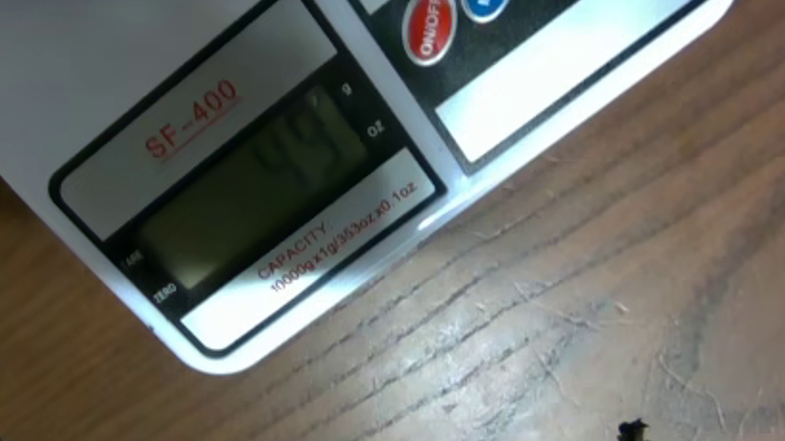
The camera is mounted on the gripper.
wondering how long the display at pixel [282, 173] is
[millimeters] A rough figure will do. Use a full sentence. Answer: From one end to the other, the display at pixel [282, 173] is roughly 52mm.
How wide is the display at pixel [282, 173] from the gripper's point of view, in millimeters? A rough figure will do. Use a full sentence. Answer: The width of the display at pixel [282, 173] is 20mm.
